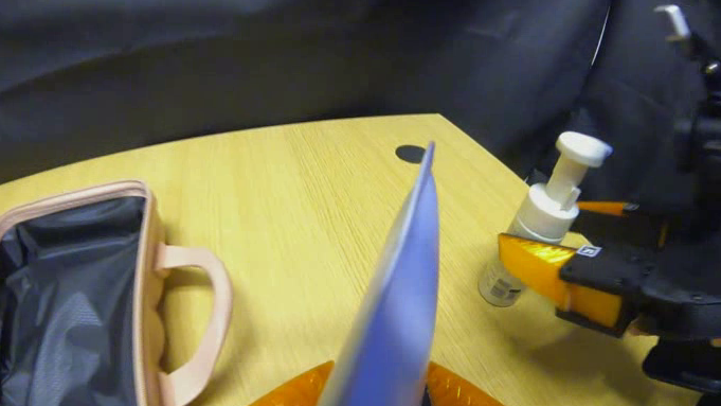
Where in the image can you see the wooden table? (Use 'NOT_FOUND' if it's out of view.) -> [300, 188]
what depth is the pump bottle at
Give it in centimeters. Leave out the unit. (Use 'NOT_FOUND' if it's out of view.) -> 22.6
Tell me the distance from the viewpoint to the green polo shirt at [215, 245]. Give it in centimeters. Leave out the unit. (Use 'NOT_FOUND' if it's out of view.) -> NOT_FOUND
